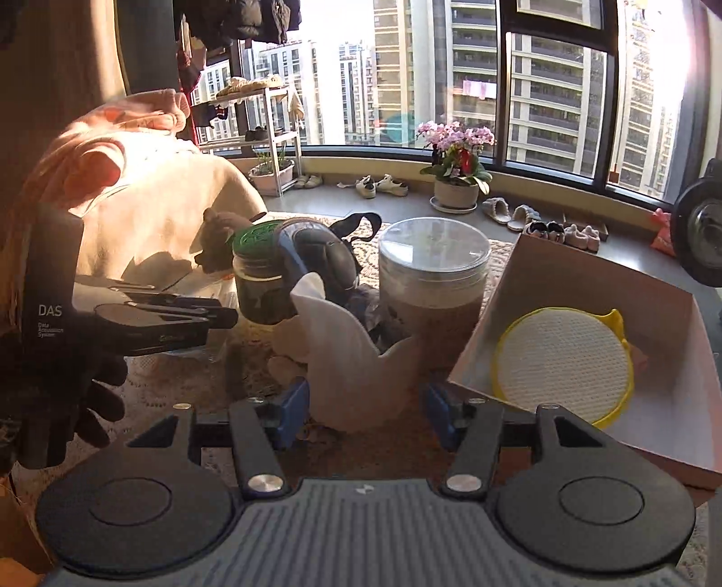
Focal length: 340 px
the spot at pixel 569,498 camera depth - 4.6 cm.
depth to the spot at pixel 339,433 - 21.9 cm.
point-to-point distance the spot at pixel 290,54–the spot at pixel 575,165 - 213.7 cm.
